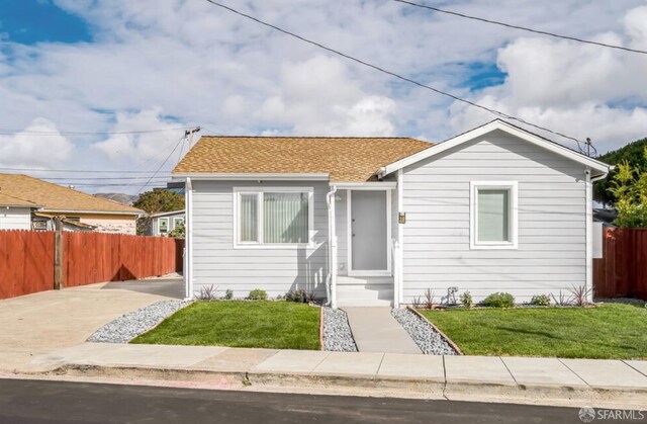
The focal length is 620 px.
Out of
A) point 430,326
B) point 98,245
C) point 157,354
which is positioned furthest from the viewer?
point 98,245

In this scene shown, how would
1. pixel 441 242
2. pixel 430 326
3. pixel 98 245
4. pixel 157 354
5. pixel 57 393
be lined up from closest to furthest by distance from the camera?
pixel 57 393 → pixel 157 354 → pixel 430 326 → pixel 441 242 → pixel 98 245

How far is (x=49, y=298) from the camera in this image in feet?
53.1

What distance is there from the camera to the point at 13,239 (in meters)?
16.1

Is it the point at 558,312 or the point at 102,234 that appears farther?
the point at 102,234

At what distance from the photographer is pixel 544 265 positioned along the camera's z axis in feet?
46.4

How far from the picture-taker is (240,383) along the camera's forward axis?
806 cm

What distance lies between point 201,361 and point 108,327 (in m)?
3.70

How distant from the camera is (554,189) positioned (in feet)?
46.6

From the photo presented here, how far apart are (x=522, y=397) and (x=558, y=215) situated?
7.66m

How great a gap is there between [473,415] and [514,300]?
7901 millimetres

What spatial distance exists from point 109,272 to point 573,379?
18.8 meters

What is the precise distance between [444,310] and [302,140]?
741 cm

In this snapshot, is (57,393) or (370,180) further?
(370,180)

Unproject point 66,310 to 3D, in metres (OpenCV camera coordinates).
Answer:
(-5.85, 2.23, 13.98)

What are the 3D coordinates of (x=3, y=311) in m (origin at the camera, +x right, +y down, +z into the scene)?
(-7.14, 2.21, 13.73)

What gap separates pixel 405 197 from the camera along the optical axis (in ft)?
46.5

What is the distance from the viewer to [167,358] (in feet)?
29.3

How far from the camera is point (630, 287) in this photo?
16188 mm

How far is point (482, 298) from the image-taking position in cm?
1414

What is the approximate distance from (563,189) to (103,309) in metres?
10.9

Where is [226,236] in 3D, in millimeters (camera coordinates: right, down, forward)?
(-2381, 598, 15172)
